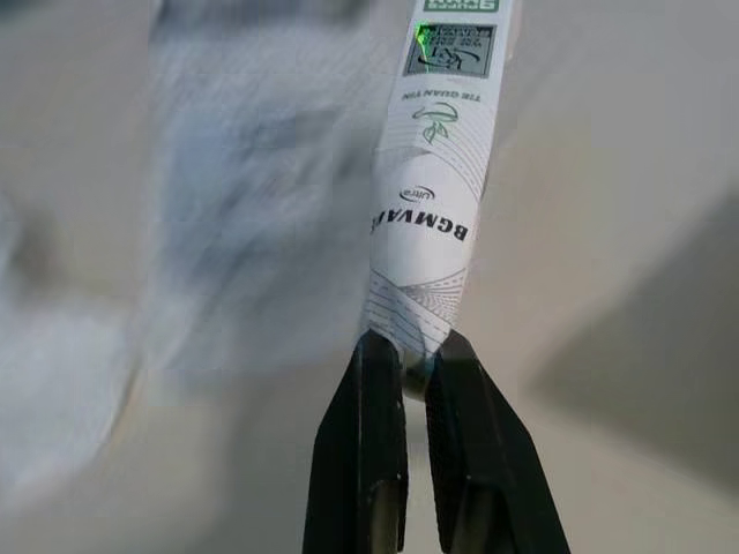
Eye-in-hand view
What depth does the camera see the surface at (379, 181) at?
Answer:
About 11.5 centimetres
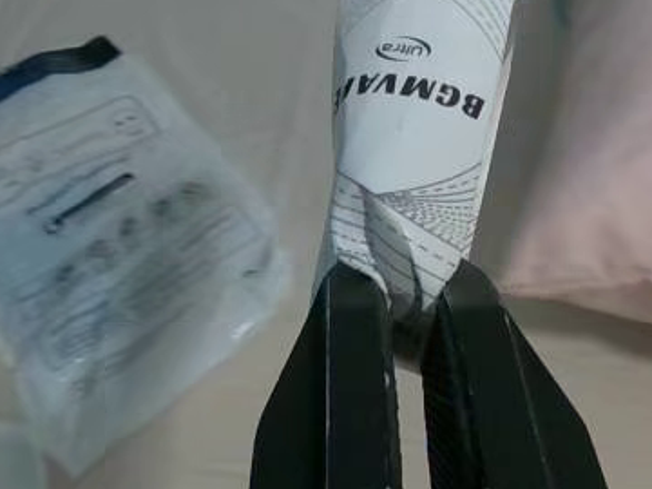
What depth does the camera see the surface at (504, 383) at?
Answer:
About 7.8 centimetres
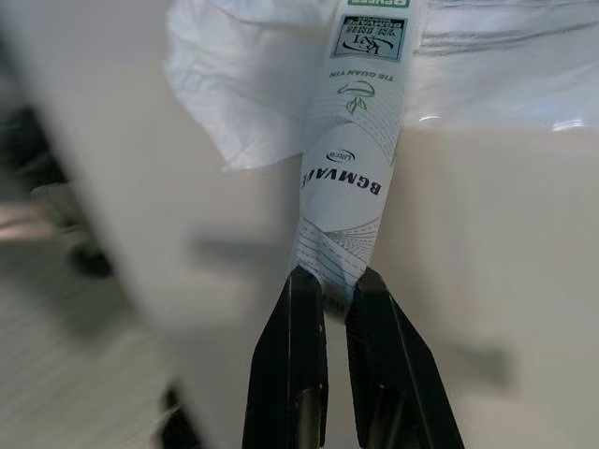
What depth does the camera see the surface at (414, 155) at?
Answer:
About 13.2 centimetres
